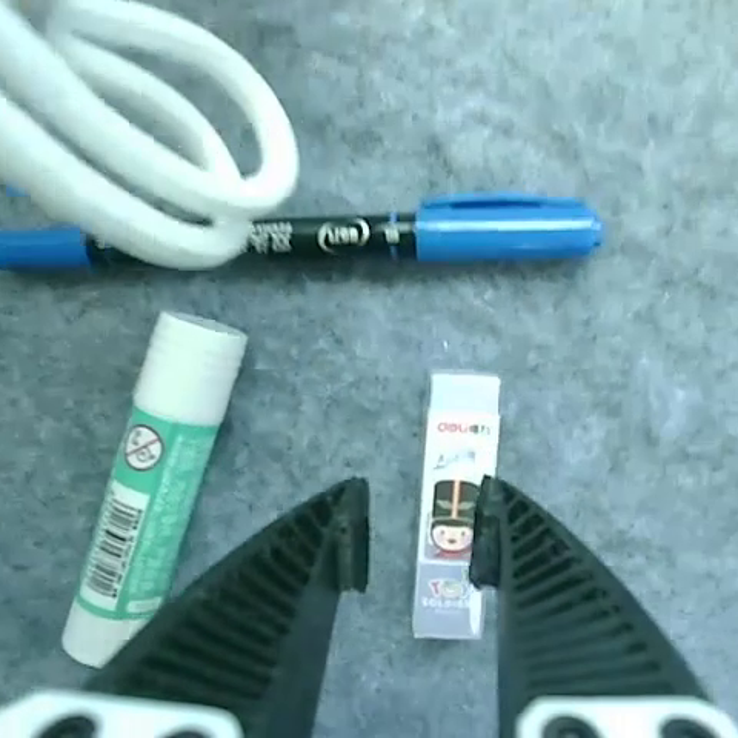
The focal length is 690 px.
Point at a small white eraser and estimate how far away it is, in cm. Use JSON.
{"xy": [454, 463], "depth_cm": 15.0}
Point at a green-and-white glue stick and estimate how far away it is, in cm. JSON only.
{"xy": [156, 485], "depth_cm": 15.1}
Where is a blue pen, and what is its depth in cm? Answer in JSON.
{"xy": [355, 237], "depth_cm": 15.3}
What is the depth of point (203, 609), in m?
0.09
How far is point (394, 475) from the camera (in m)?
0.17
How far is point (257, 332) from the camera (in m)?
0.17
